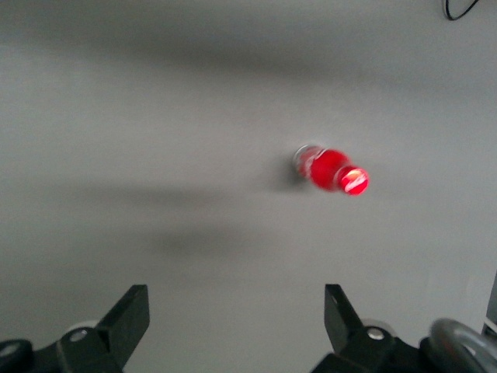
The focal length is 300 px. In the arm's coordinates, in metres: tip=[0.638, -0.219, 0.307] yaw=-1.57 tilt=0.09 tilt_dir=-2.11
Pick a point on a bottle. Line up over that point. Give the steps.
Bottle: at (330, 170)
Going straight down, the gripper lands at: (231, 187)
Error right in the picture ≈ 0.107 m
Error up in the picture ≈ 0.039 m
Picture right, in the arm's axes = (cos(yaw), sin(yaw)) = (cos(-1.57), sin(-1.57)) = (0.001, -1.000)
Picture up, in the arm's axes = (-sin(yaw), cos(yaw)) = (1.000, 0.001)
Move = error right * picture right + error up * picture up = 0.107 * (0.001, -1.000) + 0.039 * (1.000, 0.001) = (0.039, -0.107) m
Goal = tip + move = (0.638, -0.219) + (0.039, -0.107) = (0.677, -0.326) m
Length of the move = sqrt(0.039^2 + (-0.107)^2) = 0.114 m
Lined up before the move (within 0.02 m)? 0.114 >= 0.02, so no
